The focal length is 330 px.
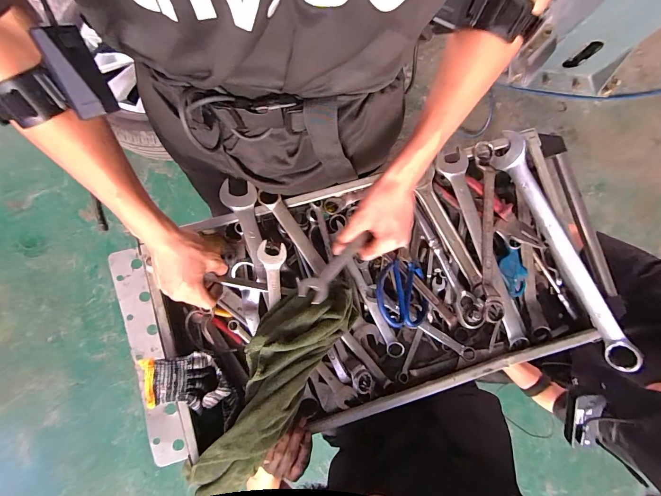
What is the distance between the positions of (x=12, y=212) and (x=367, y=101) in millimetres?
1607

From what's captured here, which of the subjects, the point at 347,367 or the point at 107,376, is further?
the point at 107,376

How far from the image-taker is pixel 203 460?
16.90 inches

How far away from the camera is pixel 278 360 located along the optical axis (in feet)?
1.485

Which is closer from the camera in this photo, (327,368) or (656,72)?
(327,368)

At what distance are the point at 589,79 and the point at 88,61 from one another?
1.713 meters

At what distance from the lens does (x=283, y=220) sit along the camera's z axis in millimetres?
499

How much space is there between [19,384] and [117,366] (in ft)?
1.208

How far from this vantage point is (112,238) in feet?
4.097

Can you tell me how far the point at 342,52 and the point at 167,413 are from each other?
21.45 inches

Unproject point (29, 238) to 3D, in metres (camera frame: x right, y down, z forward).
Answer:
(-1.177, -0.036, 1.278)

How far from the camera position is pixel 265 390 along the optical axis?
1.460 ft

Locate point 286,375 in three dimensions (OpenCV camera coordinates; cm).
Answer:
(-6.1, 17.5, 44.9)

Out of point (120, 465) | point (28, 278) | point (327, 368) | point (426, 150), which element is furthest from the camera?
point (28, 278)

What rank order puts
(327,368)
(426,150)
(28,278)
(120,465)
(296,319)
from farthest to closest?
(28,278) → (120,465) → (327,368) → (296,319) → (426,150)

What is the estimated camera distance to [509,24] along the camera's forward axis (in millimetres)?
298

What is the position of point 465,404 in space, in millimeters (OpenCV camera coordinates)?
(282, 328, 683)

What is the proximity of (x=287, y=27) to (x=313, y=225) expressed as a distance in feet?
1.050

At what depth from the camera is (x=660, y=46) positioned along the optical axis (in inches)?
56.58

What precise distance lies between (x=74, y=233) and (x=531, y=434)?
1912mm

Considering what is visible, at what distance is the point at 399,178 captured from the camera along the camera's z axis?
368mm

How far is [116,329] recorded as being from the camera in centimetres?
118.2

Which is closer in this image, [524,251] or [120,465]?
[524,251]
